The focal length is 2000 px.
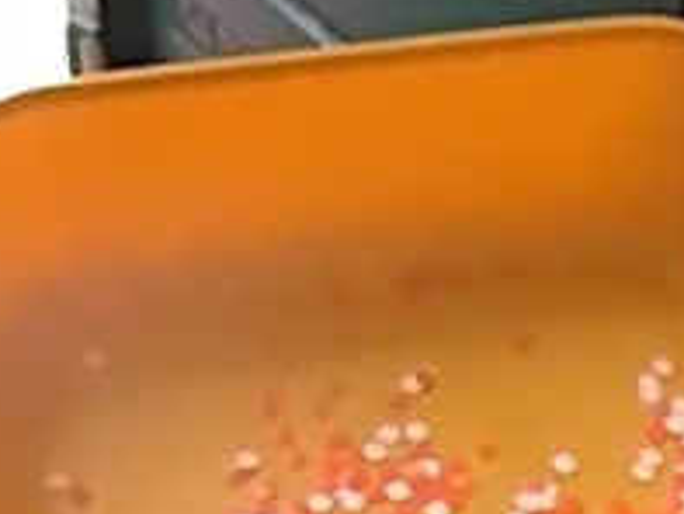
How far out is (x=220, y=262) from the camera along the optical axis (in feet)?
1.539

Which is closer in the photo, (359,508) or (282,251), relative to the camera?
(359,508)

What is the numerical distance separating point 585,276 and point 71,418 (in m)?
0.126

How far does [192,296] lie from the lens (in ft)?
1.539

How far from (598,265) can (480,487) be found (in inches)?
2.75

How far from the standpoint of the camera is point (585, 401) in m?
0.448

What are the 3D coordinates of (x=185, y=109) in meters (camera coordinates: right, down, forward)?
(-0.035, -0.033, 0.446)

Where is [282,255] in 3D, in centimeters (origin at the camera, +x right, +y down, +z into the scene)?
(-1.4, 0.0, 47.2)

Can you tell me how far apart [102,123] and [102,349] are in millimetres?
54

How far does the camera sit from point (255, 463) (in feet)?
1.432

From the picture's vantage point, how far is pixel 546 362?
1.499ft

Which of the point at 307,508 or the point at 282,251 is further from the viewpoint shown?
the point at 282,251

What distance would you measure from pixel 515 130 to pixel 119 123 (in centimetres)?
9.2

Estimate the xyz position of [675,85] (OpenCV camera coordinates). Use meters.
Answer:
(0.076, -0.039, 0.458)

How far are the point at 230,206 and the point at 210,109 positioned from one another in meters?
0.027

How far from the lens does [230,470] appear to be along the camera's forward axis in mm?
435

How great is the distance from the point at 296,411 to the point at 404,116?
0.073 meters

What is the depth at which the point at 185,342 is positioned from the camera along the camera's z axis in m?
0.463

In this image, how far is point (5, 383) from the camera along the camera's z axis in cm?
44.0

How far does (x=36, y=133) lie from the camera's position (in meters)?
0.438
